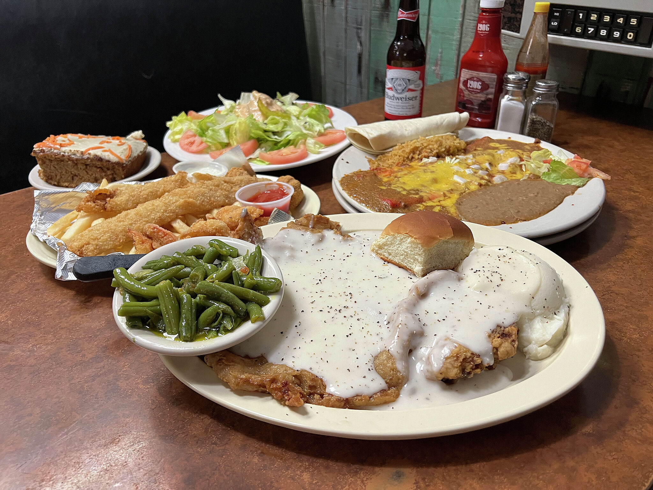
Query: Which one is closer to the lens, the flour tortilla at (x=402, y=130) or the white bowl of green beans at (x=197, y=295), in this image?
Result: white bowl of green beans
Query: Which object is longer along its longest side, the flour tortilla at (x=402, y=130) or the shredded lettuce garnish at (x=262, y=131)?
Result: shredded lettuce garnish
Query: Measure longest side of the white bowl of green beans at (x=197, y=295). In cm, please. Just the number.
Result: 11.9
